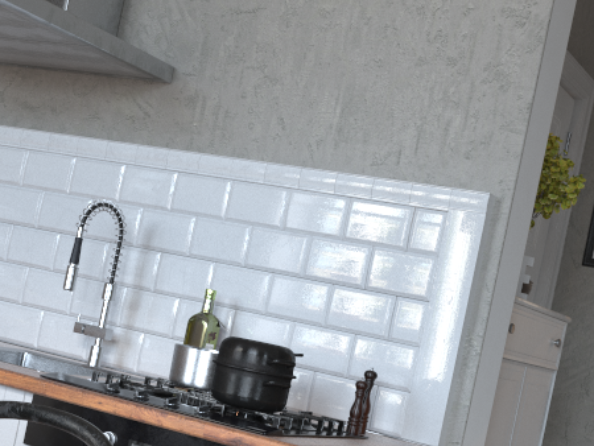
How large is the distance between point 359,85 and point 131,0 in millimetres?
861

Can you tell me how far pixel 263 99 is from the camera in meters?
3.39

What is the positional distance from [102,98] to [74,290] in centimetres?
60

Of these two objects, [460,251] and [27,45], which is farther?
[27,45]

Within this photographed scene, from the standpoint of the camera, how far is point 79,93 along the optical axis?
3726 millimetres

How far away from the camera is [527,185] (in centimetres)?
306

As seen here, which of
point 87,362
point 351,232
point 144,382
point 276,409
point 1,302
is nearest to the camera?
point 276,409

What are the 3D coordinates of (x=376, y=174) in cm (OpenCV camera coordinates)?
(22, -13, 318)

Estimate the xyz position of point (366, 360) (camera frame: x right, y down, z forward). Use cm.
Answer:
(18, 36, 304)

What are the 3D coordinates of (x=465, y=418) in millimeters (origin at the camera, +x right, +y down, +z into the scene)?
(428, 498, 2931)

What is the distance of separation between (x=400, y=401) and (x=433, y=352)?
15cm

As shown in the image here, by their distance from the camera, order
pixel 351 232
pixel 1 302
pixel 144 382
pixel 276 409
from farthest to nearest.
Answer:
pixel 1 302
pixel 351 232
pixel 144 382
pixel 276 409

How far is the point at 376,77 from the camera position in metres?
3.23

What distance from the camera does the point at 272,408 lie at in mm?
2511

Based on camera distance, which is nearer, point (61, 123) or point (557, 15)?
point (557, 15)

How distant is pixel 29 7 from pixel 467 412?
1.50 m

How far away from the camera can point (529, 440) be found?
356 cm

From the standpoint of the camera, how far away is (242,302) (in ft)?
10.7

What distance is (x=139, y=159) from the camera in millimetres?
3518

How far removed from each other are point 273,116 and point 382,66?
0.35 m

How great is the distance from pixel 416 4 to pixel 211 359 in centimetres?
113

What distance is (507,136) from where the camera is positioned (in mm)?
3014

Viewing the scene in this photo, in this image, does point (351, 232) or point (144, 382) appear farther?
point (351, 232)
